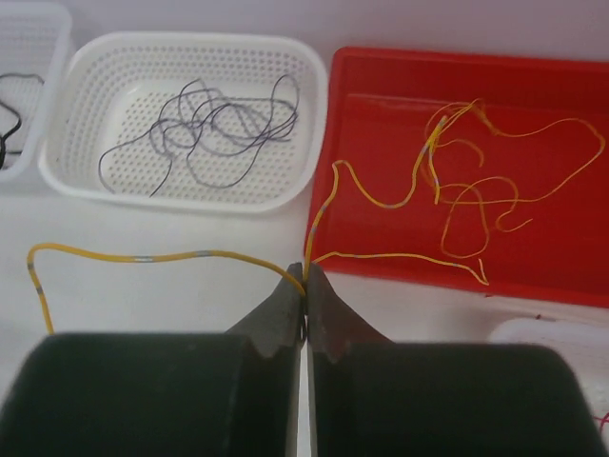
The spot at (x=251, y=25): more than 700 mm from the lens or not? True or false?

false

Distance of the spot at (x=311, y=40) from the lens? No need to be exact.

499 mm

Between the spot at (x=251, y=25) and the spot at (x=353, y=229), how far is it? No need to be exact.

305 mm

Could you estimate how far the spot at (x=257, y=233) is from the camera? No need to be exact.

496 mm

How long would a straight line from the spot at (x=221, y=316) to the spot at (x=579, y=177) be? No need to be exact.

494 mm

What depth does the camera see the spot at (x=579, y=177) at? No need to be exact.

475 mm

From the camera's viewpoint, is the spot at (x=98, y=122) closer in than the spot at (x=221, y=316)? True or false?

false

